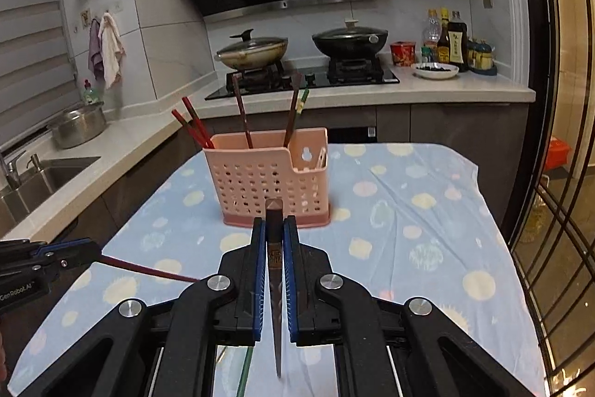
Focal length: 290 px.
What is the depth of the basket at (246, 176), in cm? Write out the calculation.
True size: about 18.0 cm
Edges: (214, 183), (327, 176)
Apparent size = sqrt((327 - 214)^2 + (183 - 176)^2) = 113 px
Distance from the camera = focal length * true size / apparent size = 290 * 18.0 / 113 = 46.2 cm
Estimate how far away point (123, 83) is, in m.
1.068
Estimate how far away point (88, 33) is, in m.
0.989
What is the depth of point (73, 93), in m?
1.100
